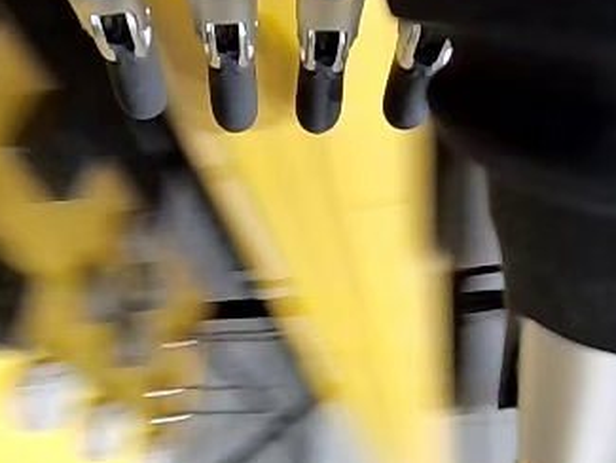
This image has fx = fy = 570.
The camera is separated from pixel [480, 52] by 0.06 m.
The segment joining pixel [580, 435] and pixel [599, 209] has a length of 0.06 m.
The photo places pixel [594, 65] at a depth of 0.05 m.
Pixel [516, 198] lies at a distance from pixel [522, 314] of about 0.03 m.
